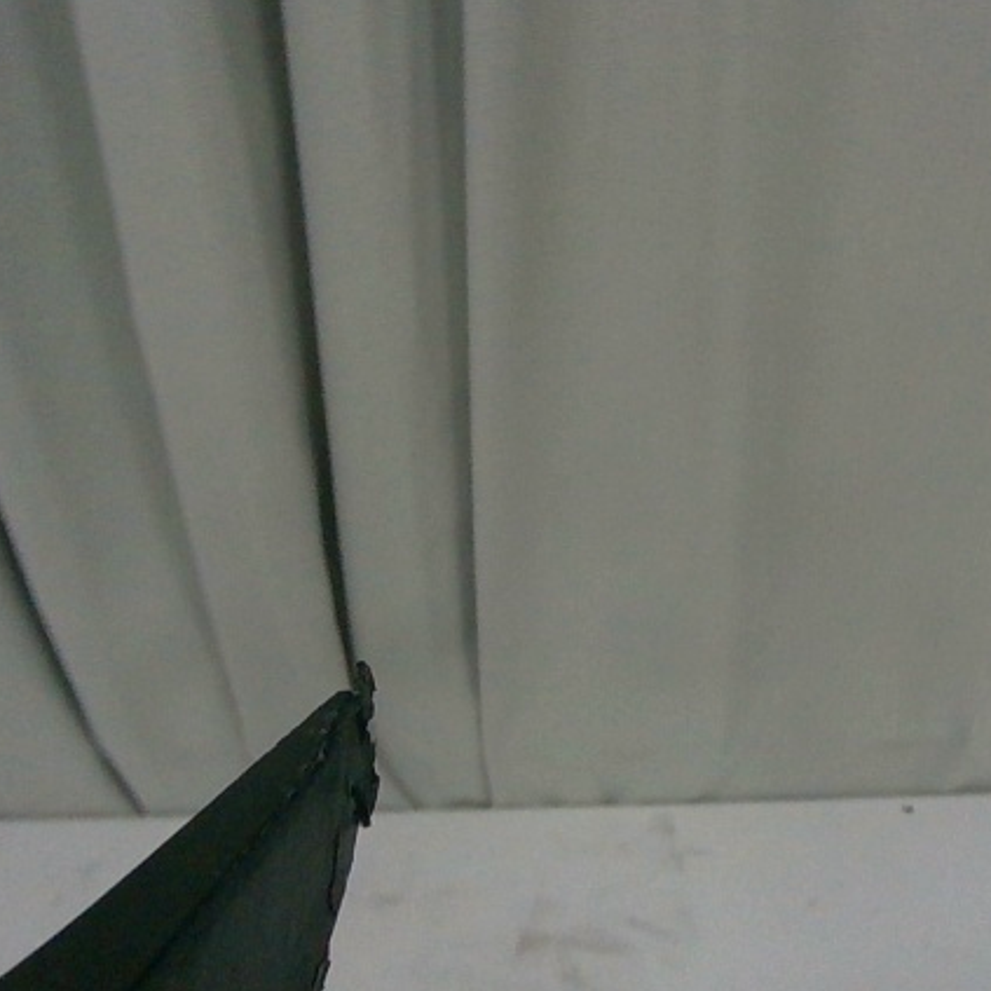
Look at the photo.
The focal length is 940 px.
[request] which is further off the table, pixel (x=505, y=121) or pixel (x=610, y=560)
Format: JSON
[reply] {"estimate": "pixel (x=505, y=121)"}
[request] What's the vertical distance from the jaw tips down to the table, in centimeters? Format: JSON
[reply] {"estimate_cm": 34.6}
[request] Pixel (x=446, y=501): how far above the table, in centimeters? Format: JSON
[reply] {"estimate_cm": 22.5}
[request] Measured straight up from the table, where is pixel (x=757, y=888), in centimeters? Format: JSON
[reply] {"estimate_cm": 0.0}
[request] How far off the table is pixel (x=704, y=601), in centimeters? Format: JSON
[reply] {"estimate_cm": 16.2}
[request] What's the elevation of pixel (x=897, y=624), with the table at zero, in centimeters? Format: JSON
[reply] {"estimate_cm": 14.3}
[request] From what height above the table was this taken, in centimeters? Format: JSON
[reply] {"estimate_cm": 40.6}
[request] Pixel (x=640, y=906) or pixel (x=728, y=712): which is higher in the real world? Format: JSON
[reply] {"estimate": "pixel (x=728, y=712)"}
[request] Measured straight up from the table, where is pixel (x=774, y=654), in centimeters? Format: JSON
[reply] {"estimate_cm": 12.5}
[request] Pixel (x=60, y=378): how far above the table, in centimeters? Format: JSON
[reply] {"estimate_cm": 29.3}
